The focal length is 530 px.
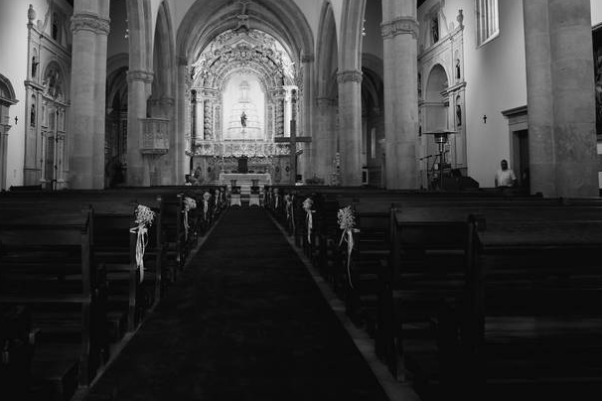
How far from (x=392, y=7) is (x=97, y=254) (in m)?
8.39

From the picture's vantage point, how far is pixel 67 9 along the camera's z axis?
680 inches

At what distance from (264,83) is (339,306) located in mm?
27094

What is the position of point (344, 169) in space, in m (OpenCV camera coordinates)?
(1.20, -0.92, 15.43)

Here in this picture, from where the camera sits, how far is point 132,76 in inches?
550

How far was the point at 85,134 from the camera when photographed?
946 cm

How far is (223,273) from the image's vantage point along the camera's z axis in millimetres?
6211

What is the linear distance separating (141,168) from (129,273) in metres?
10.3

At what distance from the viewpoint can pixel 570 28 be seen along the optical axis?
5.71m

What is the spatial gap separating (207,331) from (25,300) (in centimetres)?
146

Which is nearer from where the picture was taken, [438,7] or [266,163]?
[438,7]

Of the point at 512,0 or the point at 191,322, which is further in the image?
the point at 512,0

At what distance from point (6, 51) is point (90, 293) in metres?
12.7

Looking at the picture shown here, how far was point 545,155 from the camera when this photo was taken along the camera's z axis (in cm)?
620

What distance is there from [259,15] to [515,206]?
22.2 metres

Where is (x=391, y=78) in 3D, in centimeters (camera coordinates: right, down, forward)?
(177, -242, 1057)

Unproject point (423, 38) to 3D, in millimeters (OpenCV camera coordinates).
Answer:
(4373, -5872, 19232)

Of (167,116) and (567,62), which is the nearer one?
(567,62)

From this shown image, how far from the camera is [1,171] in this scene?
1276cm

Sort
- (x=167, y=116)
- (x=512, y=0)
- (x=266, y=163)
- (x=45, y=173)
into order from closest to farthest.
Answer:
(x=512, y=0)
(x=45, y=173)
(x=167, y=116)
(x=266, y=163)

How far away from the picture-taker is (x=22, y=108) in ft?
45.6

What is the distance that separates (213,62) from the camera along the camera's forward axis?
2888cm

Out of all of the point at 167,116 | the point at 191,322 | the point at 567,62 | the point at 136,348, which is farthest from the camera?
the point at 167,116
